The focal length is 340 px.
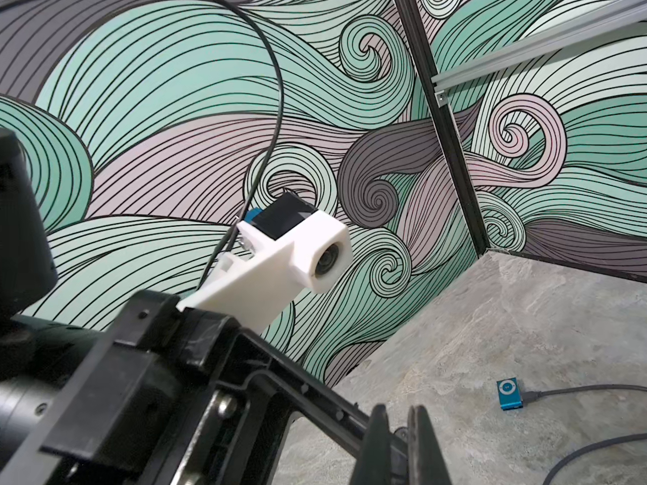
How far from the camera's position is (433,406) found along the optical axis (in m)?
0.482

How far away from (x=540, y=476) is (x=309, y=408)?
374 millimetres

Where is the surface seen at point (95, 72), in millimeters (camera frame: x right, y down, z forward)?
(-288, -208, 508)

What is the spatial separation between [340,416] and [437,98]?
0.676 metres

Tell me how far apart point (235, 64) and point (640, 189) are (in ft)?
2.150

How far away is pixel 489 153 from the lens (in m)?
0.633

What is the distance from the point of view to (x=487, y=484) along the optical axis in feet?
1.181

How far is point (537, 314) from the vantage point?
0.525m

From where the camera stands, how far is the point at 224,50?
55.4cm

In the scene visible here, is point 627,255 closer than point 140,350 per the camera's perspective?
No

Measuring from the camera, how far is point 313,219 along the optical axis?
0.178 meters

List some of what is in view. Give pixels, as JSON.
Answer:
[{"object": "grey cable", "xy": [536, 395]}]

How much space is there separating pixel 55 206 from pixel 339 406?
1.716 ft

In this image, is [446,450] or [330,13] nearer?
[446,450]

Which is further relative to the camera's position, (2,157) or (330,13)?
(330,13)

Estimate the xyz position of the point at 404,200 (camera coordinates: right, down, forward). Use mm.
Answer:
(178, -86, 699)

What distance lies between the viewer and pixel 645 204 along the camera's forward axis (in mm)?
426

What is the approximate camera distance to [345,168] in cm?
64.6
